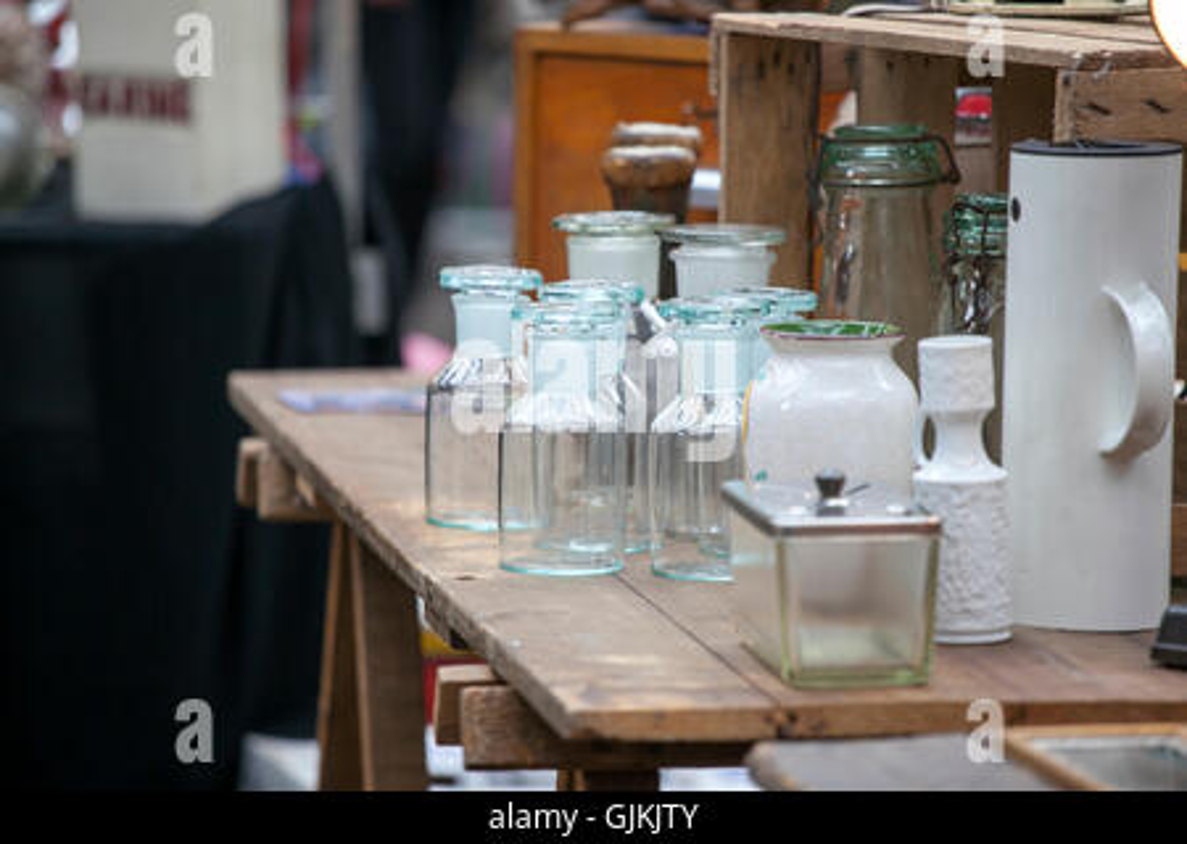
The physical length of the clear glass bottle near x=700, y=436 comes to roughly 0.18 m.
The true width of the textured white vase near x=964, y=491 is 0.05 m.
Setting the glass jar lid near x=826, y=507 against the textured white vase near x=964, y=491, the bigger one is the textured white vase.
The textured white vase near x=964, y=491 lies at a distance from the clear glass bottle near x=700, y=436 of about 0.24 m.
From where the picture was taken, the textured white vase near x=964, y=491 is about 1.98 m away.
